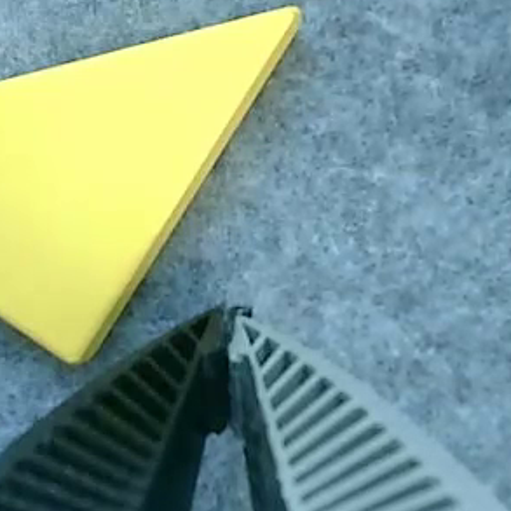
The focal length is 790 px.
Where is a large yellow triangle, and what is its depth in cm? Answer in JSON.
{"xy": [40, 185], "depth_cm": 12.5}
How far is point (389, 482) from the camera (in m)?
0.085
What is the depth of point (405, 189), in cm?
12.7
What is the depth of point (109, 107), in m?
0.125
